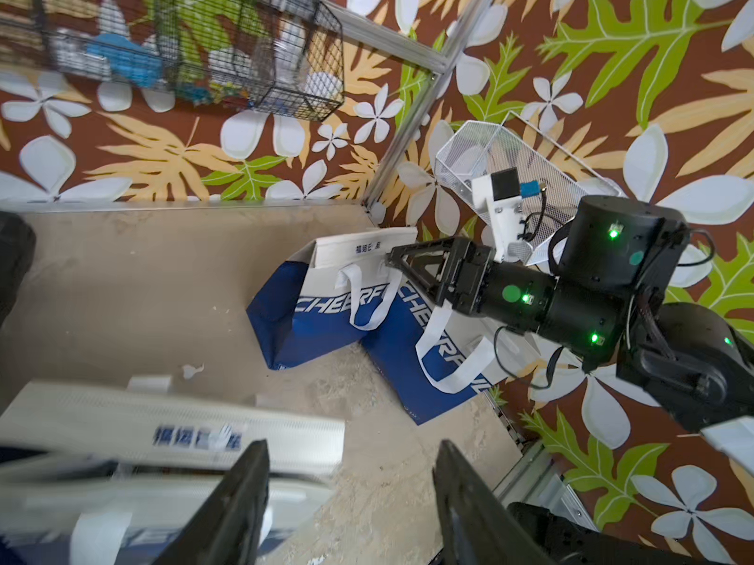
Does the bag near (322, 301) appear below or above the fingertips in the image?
The bag near (322, 301) appears above the fingertips in the image.
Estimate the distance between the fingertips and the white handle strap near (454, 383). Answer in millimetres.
I'd put it at 418 millimetres.
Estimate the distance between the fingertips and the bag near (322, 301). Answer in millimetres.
I'd put it at 349 millimetres.
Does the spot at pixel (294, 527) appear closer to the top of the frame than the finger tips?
No.
